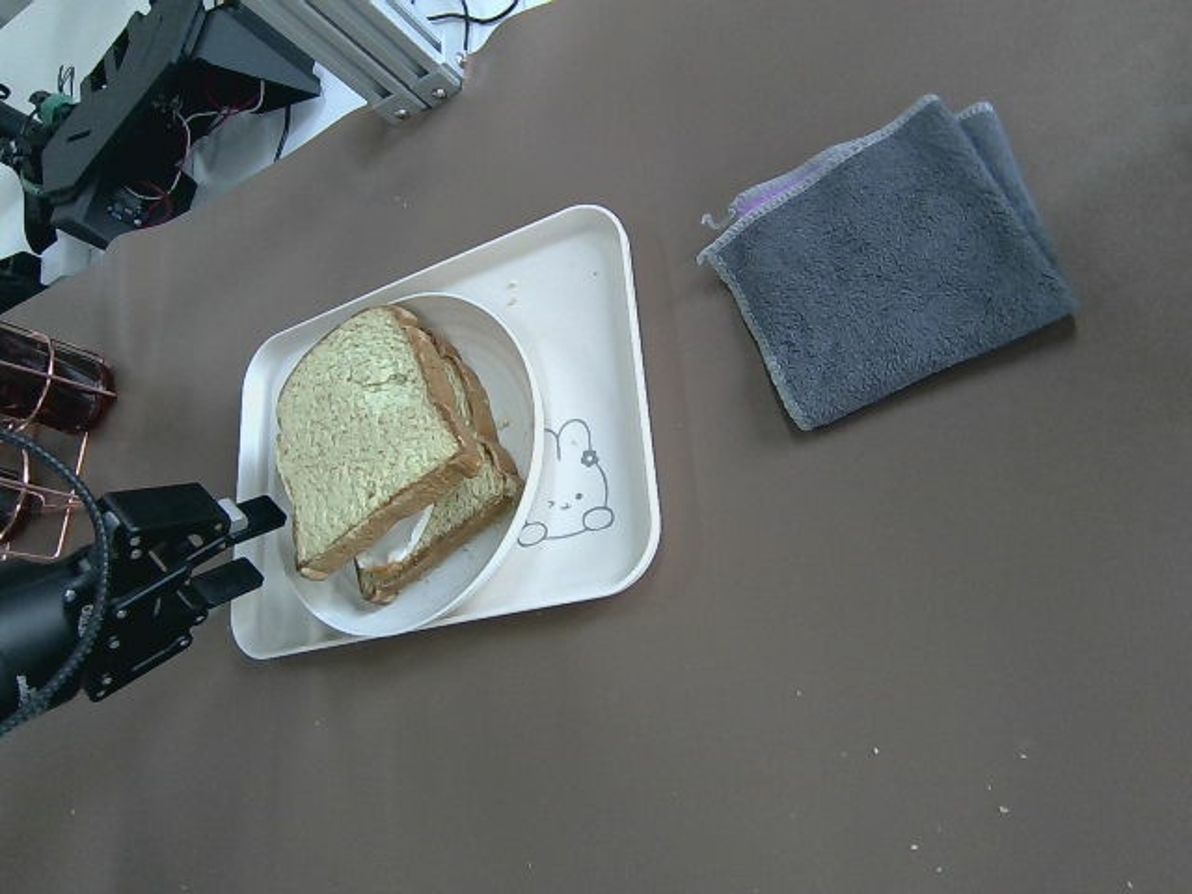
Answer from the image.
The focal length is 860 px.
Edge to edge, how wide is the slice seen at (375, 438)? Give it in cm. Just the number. 11.2
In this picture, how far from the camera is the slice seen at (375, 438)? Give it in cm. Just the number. 46.3
